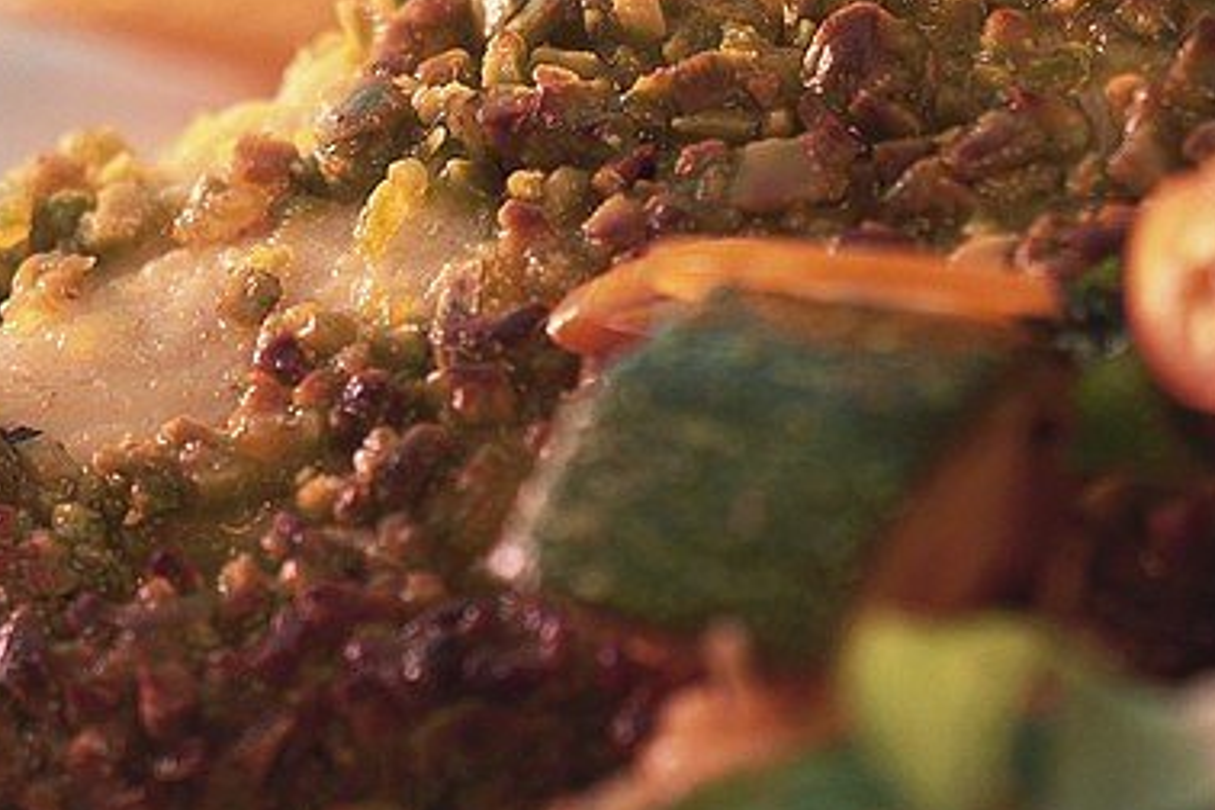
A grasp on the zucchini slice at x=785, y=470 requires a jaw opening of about 1.6 centimetres.
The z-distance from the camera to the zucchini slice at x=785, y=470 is 25.0 centimetres.
